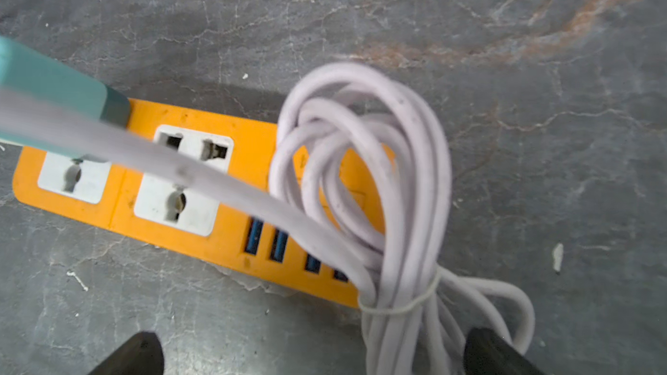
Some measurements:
Question: If a hook dragged the orange power strip near (x=122, y=187) horizontally until it reached the nearer side edge of the picture, would it move right or left?
Answer: left

Question: In a Cartesian frame with y pointing up over the image, would subtracting the y of the orange power strip near (x=122, y=187) from the y of the teal charger near (x=27, y=76) give a negative or positive number?
Answer: positive

